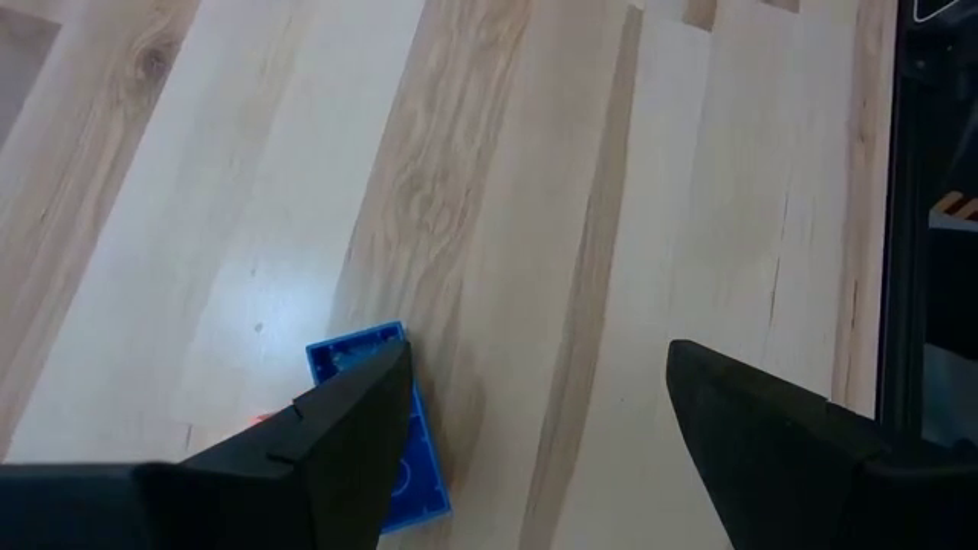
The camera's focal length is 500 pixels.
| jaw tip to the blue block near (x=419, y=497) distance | 81 millimeters |
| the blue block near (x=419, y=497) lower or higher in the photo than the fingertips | lower |
